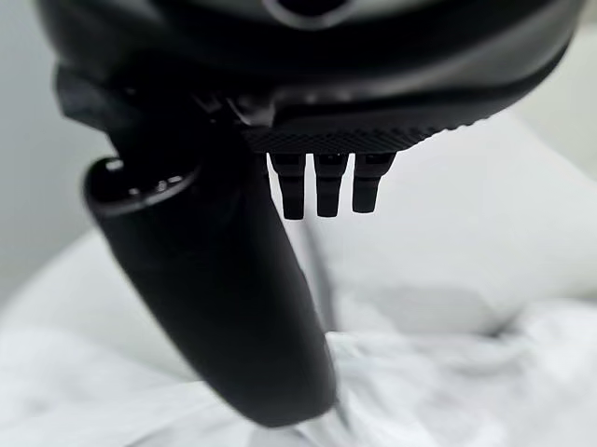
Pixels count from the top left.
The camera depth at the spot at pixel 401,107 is 2.4 inches.
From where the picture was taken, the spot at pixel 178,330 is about 3.1 inches away.
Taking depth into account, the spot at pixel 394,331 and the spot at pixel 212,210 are 12.0 inches apart.
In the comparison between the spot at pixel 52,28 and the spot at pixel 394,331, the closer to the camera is the spot at pixel 52,28.
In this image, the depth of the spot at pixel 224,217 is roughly 2.5 inches.
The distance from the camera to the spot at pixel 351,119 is 2.5 inches.
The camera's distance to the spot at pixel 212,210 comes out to 2.4 inches.
